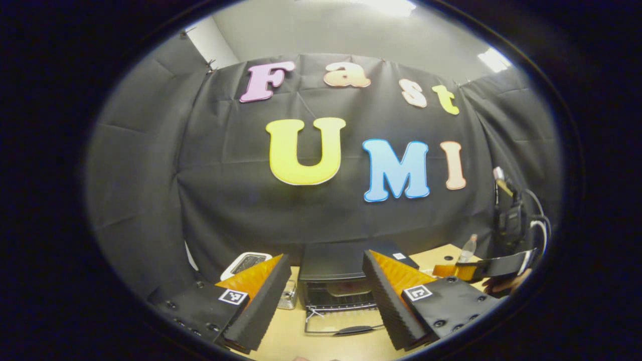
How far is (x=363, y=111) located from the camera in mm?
698

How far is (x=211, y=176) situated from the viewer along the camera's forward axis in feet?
2.100

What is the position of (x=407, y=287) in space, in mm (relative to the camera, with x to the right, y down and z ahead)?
(55, 76, 71)

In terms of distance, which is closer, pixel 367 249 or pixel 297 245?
pixel 367 249

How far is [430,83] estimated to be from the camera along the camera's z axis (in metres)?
0.717

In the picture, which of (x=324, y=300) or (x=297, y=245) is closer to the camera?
(x=324, y=300)

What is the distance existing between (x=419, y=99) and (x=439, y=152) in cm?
39.1

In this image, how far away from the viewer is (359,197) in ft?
2.273

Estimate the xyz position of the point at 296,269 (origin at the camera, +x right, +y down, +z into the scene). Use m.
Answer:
(-0.119, 0.467, 0.654)

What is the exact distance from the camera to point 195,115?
2.057 feet

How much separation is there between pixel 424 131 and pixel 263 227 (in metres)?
1.000

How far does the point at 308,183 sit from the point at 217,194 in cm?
43.8

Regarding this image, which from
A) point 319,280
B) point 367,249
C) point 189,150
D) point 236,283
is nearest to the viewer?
point 236,283

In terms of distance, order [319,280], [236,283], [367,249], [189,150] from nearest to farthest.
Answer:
1. [236,283]
2. [319,280]
3. [367,249]
4. [189,150]

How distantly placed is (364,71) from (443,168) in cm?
77.6

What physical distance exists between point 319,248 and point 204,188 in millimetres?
616

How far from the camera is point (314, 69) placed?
0.701m

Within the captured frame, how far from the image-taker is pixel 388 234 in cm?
68.8

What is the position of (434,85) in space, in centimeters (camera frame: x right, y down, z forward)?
(80.2, -78.6, 71.7)

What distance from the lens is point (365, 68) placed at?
2.302 ft

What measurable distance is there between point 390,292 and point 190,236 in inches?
37.41

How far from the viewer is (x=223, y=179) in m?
0.650

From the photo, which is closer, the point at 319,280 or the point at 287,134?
the point at 319,280
